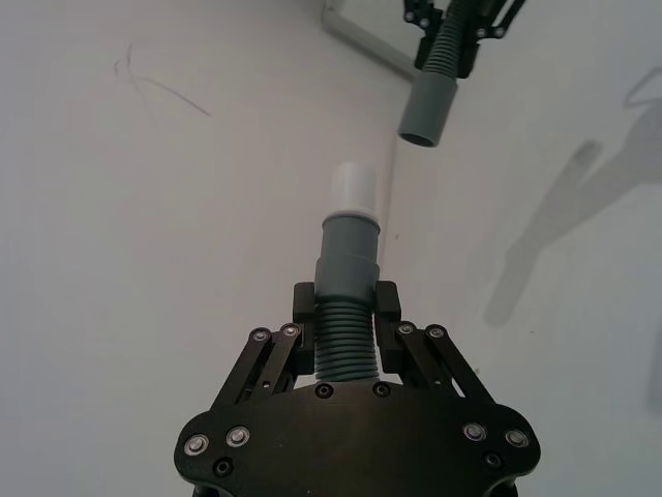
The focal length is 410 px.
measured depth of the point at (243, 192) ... 0.612m
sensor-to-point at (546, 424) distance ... 0.228m
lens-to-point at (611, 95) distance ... 0.354m
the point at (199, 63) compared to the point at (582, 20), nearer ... the point at (582, 20)
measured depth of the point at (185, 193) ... 0.568m
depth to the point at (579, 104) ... 0.389m
